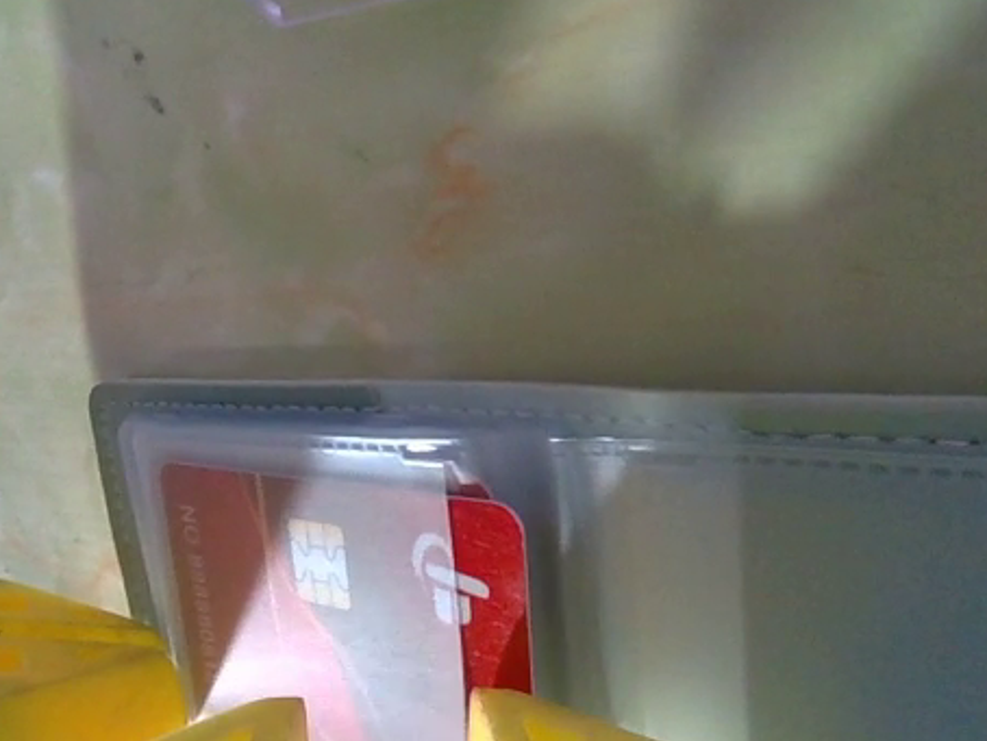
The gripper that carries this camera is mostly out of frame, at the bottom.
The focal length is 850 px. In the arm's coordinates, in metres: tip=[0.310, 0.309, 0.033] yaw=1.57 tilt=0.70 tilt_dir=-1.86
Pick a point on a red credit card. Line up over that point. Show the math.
Red credit card: pixel (327, 566)
Where the gripper would land: (432, 699)
Gap right in the image ≈ -0.015 m
Gap up in the image ≈ 0.013 m
Image right, in the arm's axes = (cos(yaw), sin(yaw)) = (cos(1.57), sin(1.57)) = (0.001, 1.000)
Image up, in the arm's axes = (-sin(yaw), cos(yaw)) = (-1.000, 0.001)
Move = gap right × image right + gap up × image up = -0.015 × (0.001, 1.000) + 0.013 × (-1.000, 0.001) = (-0.013, -0.015) m
New position = tip + move = (0.310, 0.309) + (-0.013, -0.015) = (0.297, 0.294) m
Distance to move = √((-0.013)² + (-0.015)²) = 0.01985 m
Lined up before the move (within 0.02 m)? 0.01985 < 0.02, so yes
